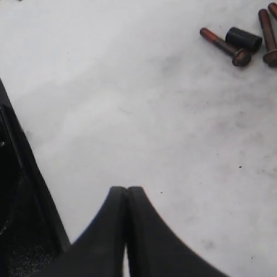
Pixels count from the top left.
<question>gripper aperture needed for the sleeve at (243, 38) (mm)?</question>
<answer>Around 18 mm, I'd say.</answer>
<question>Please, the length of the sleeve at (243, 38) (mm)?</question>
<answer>Around 38 mm long.</answer>
